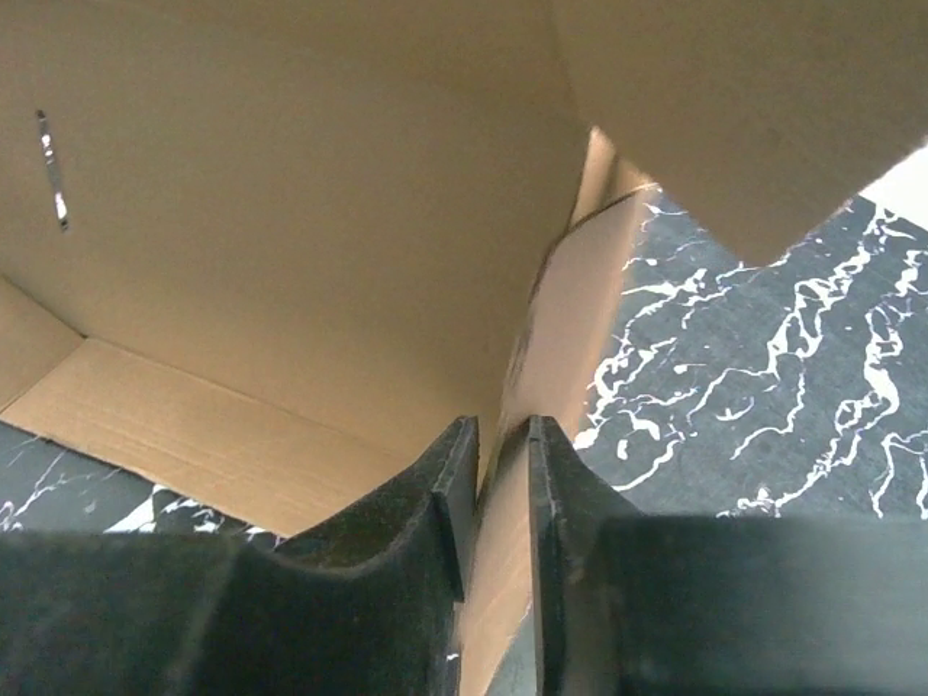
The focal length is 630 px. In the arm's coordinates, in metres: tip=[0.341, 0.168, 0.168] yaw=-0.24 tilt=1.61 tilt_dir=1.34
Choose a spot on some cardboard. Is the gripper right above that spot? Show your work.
Cardboard: at (325, 279)
Going straight down, the gripper lands at: (500, 428)
Gap right in the image ~ -0.065 m
Gap up in the image ~ 0.090 m
Image right, in the arm's axes = (cos(yaw), sin(yaw)) = (cos(-0.24), sin(-0.24)) = (0.971, -0.238)
Image up, in the arm's axes = (-sin(yaw), cos(yaw)) = (0.238, 0.971)
Move = gap right * image right + gap up * image up = -0.065 * (0.971, -0.238) + 0.090 * (0.238, 0.971) = (-0.042, 0.103) m
New position = tip + move = (0.341, 0.168) + (-0.042, 0.103) = (0.299, 0.271) m
Distance to move = sqrt((-0.042)**2 + 0.103**2) = 0.111 m
Lined up (within 0.02 m)? 0.111 >= 0.02, so no
